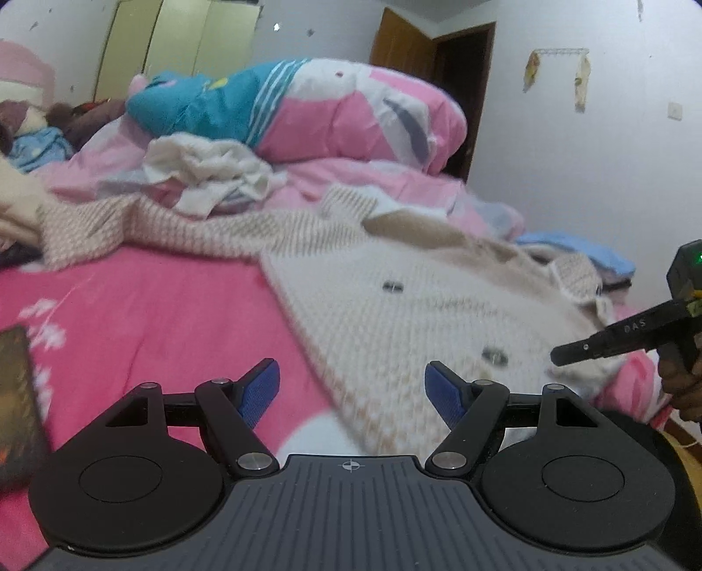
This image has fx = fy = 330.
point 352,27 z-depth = 82.0 inches
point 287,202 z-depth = 25.5 inches
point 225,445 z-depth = 2.5 inches
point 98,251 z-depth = 12.9 inches
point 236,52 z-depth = 63.3 inches
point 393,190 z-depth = 31.2 inches
